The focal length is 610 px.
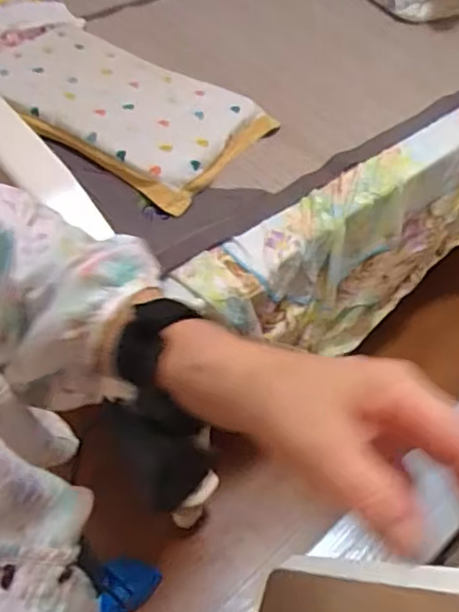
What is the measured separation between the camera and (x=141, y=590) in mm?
1199

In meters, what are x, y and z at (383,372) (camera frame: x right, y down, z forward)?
(0.065, 0.028, 0.257)

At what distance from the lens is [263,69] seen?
1328 millimetres

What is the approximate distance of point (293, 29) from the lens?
4.618 ft

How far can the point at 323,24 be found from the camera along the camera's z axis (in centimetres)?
141.1

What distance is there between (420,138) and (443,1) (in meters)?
0.51

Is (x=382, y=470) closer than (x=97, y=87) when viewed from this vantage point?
Yes

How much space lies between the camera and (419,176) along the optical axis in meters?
1.12

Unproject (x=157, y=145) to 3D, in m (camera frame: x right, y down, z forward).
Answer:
(-0.123, -0.275, 1.034)

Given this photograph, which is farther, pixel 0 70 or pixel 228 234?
pixel 0 70

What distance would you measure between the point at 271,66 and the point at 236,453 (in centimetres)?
83.9

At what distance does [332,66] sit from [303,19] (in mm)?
203

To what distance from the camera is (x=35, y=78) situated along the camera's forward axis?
1117 millimetres

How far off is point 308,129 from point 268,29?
1.282 feet

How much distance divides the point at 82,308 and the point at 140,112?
0.83 meters

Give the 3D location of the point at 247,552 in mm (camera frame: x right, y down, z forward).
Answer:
(37, 496, 1266)

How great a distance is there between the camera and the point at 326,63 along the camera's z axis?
1.32 meters

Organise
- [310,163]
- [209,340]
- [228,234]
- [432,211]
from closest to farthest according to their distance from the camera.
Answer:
[209,340]
[228,234]
[310,163]
[432,211]

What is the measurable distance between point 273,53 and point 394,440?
1.27 m

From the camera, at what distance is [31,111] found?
1060 millimetres

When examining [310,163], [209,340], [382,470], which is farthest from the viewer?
[310,163]

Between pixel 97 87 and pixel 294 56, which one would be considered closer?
pixel 97 87

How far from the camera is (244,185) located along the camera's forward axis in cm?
105.2
